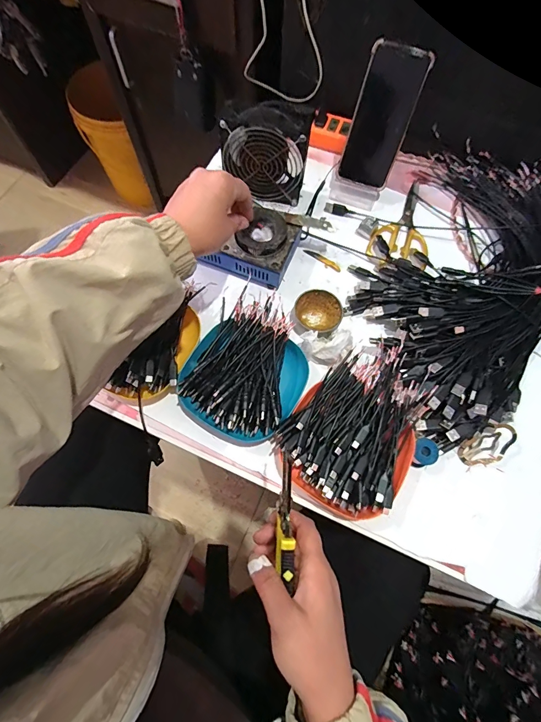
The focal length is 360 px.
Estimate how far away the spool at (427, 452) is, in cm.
41.8
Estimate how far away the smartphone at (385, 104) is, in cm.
51.3
